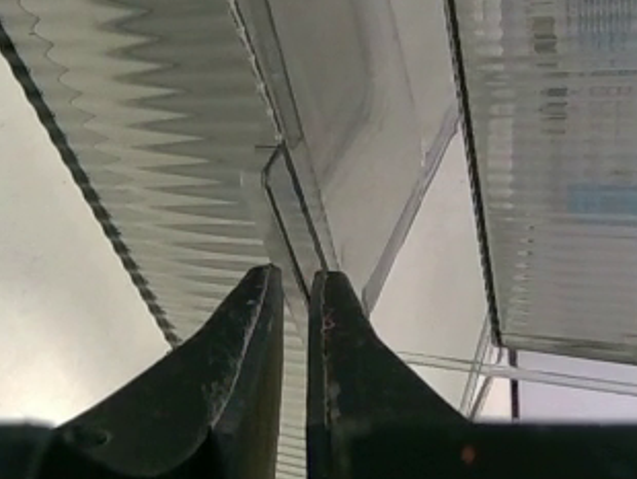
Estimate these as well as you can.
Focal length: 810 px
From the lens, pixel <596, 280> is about 238 millimetres away.
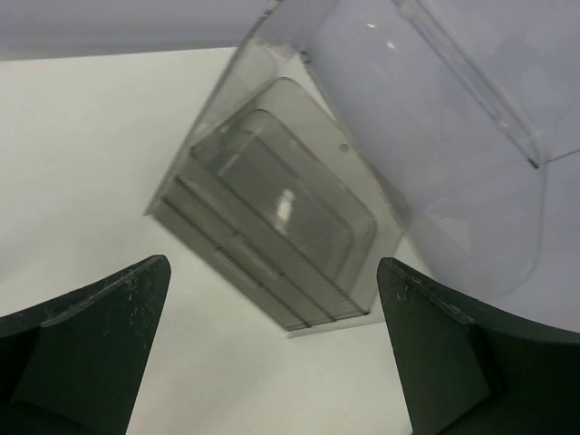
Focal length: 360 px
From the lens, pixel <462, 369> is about 79 millimetres away.
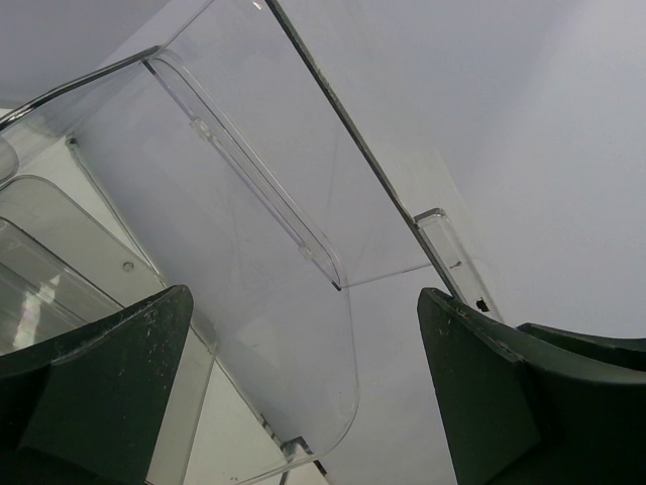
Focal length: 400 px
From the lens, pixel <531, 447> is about 71 millimetres away.
